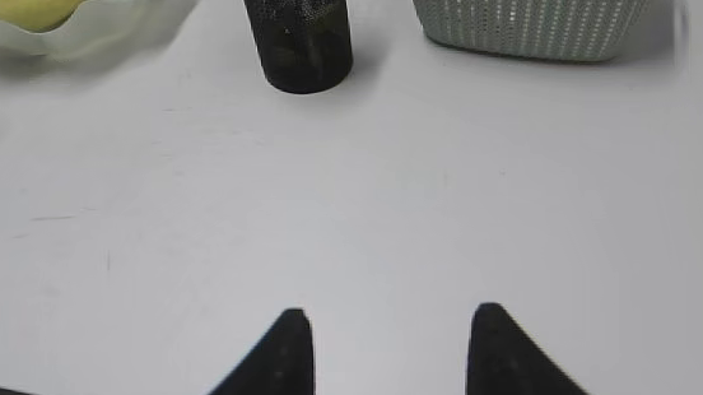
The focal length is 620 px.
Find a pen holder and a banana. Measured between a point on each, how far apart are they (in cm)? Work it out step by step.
Pen holder: pixel (298, 17), depth: about 45.4 cm
Banana: pixel (41, 7), depth: about 52.3 cm
Offset in the image plane: about 22.7 cm
Depth offset = 52.3 - 45.4 = 6.9 cm
Straight-line distance = sqrt(offset in the image plane^2 + depth offset^2) = sqrt(22.7^2 + 6.9^2) = 23.7 cm
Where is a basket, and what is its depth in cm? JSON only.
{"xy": [564, 1], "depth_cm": 46.0}
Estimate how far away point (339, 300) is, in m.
0.379
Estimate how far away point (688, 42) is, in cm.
51.3
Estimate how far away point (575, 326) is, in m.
0.359
